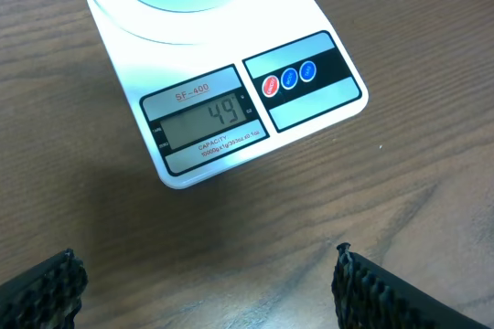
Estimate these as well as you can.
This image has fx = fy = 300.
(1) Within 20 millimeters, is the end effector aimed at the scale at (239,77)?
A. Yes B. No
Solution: B
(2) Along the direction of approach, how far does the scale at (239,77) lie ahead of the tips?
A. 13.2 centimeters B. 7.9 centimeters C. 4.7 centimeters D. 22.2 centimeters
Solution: A
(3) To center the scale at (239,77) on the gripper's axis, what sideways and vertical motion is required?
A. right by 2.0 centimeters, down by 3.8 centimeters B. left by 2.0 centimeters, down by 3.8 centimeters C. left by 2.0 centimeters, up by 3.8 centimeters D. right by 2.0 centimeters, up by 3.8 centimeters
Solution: D
